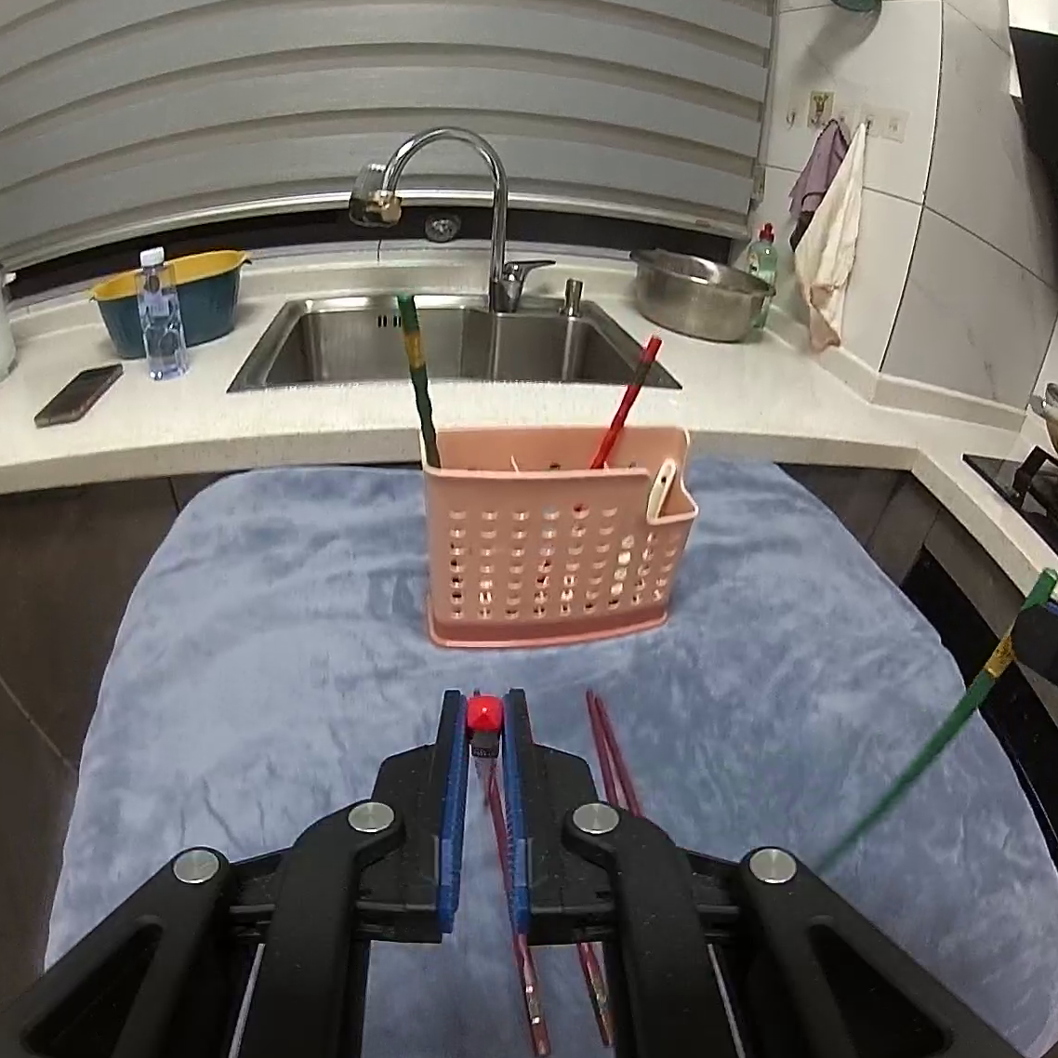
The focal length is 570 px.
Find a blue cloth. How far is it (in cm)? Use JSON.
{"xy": [273, 660], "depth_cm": 39.3}
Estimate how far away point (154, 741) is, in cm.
32.9
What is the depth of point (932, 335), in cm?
69.0
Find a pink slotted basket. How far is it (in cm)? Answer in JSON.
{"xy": [547, 551], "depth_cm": 36.6}
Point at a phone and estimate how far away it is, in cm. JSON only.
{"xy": [82, 391], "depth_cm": 61.1}
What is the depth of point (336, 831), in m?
0.069
